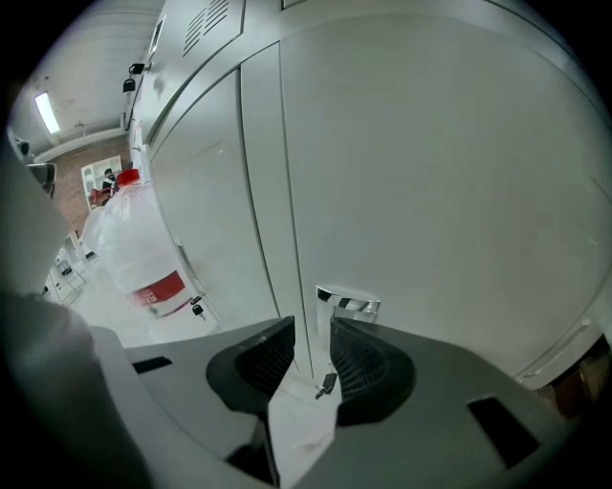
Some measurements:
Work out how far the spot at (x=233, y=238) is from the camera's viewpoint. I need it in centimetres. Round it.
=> 14 cm.
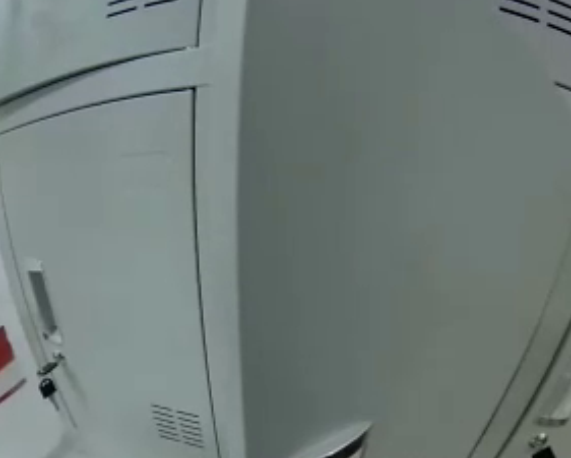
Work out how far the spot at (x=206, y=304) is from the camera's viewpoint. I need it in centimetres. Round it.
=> 27 cm.
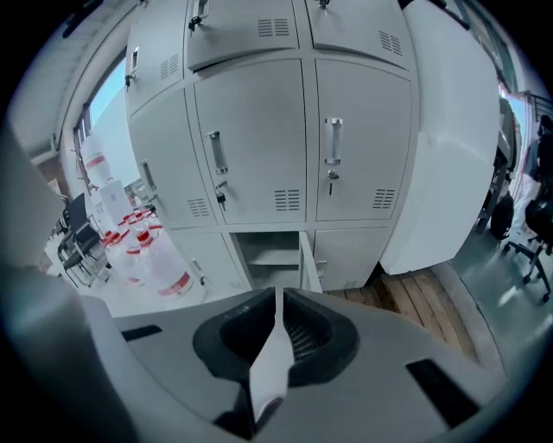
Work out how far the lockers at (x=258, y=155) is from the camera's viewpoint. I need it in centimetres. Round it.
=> 31 cm.
